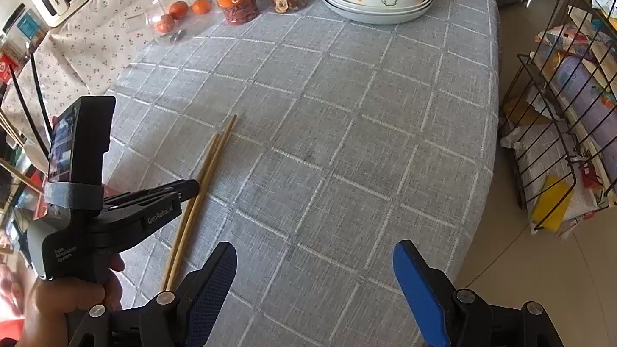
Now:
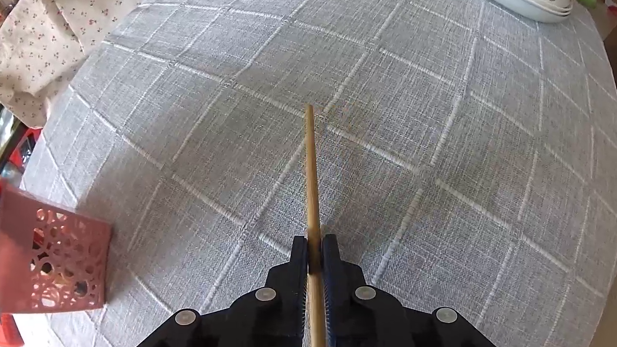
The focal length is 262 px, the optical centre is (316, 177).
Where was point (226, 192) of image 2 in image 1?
[177, 166]
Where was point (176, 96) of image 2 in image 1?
[155, 123]
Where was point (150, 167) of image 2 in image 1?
[143, 161]
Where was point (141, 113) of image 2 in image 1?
[137, 134]
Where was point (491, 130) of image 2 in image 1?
[314, 114]
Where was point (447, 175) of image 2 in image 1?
[278, 144]
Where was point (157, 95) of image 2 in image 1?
[146, 124]
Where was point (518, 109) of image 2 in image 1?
[342, 97]
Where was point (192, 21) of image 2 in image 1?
[163, 77]
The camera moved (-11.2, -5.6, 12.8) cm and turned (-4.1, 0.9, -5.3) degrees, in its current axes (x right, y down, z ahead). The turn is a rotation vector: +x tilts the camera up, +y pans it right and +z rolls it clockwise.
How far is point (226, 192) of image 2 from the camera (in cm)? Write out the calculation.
In image 1: (177, 166)
Lens distortion: too large to triangulate
Depth by eye ≈ 14.3 cm
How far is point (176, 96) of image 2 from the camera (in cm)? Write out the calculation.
In image 1: (155, 123)
Lens distortion: too large to triangulate
Depth by eye ≈ 16.8 cm
